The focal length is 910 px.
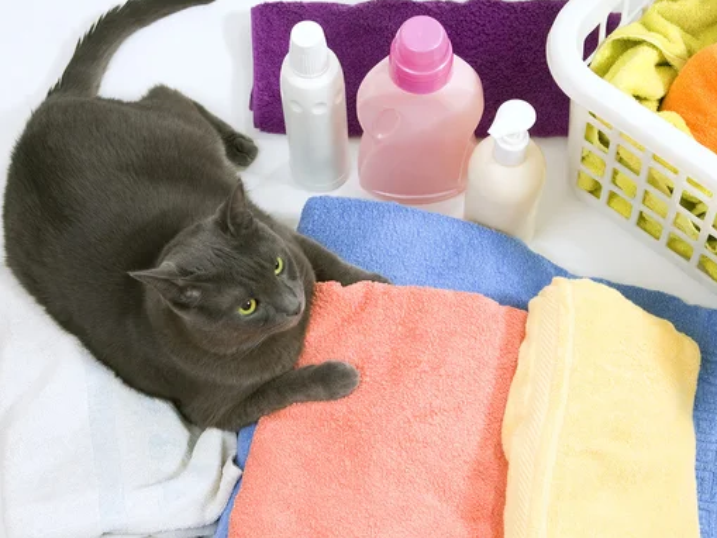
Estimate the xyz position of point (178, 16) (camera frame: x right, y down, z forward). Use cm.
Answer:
(-25, -36, 129)

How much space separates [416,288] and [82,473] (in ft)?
1.33

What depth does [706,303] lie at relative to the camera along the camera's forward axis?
106 cm

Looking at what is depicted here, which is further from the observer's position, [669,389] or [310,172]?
[310,172]

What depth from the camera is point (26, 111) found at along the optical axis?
49.4 inches

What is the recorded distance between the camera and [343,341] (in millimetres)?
998

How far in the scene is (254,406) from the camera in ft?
3.19

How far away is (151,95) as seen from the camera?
115 centimetres

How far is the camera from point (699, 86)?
1.03m

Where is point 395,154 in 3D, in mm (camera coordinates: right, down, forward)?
(45, -141, 1123)

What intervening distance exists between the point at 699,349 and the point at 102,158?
2.22ft

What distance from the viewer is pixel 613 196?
110 cm

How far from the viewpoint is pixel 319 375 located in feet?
3.16

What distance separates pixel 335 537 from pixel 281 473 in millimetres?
86

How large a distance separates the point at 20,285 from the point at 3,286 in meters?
0.02

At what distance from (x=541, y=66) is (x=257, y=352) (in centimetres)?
55

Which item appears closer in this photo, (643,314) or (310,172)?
(643,314)

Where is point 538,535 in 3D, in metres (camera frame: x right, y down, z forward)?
(0.17, 0.25, 0.85)

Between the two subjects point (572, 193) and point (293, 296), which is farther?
point (572, 193)

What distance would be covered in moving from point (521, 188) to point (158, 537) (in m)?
0.55

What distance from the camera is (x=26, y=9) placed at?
4.34 feet
